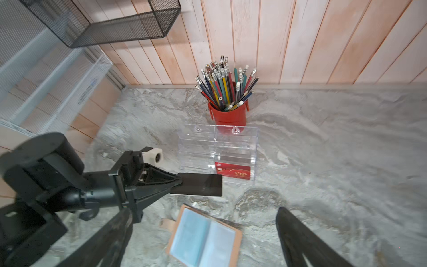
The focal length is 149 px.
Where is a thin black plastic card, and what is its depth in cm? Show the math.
Position in the image: (198, 185)
Opposite edges: (196, 195), (197, 173)
Apparent span = sqrt((197 - 196)^2 + (195 - 173)^2) = 22 px
Actual span ≈ 3.7 cm
Depth = focal length * actual span / apparent span = 149 * 3.7 / 22 = 25.1 cm
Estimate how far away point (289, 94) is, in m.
0.466
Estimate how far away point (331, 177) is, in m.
0.339
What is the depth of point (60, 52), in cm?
48.0
